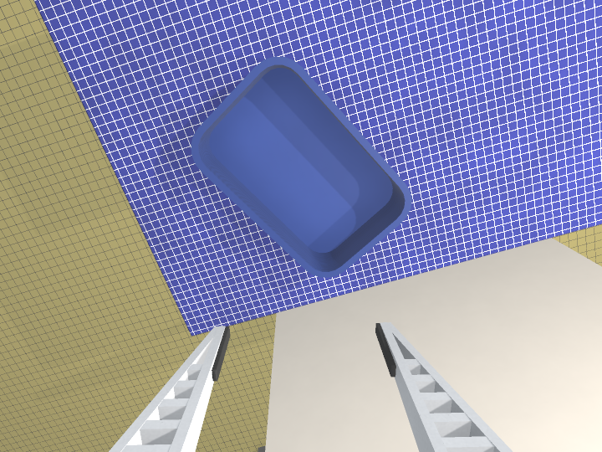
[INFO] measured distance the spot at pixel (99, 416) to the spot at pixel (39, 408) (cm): 24.9
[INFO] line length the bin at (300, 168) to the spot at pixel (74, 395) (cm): 168.6
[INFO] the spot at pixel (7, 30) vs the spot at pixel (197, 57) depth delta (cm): 74.7
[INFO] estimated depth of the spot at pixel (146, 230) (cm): 48.4
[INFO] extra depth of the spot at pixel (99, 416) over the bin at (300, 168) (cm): 120.1
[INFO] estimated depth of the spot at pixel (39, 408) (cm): 163.9
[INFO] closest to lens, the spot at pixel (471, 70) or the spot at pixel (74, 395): spot at pixel (471, 70)
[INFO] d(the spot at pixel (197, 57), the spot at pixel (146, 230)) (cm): 21.4
